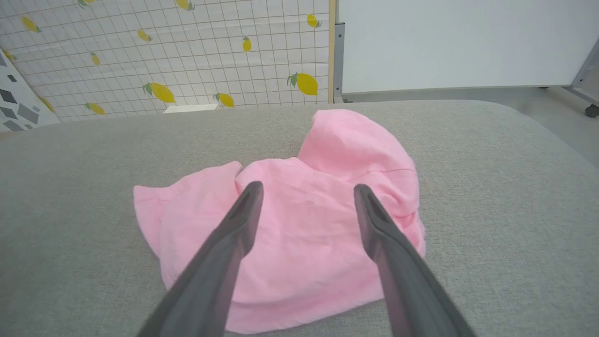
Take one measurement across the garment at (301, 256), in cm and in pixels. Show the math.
Physical size ≈ 12.6 cm
Endpoints: (262, 160), (326, 316)
Size in pixels = √((326 - 262)² + (316 - 160)²) = 169 px
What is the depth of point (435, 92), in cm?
99.9
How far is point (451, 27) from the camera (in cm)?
82.9
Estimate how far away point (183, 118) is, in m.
0.409
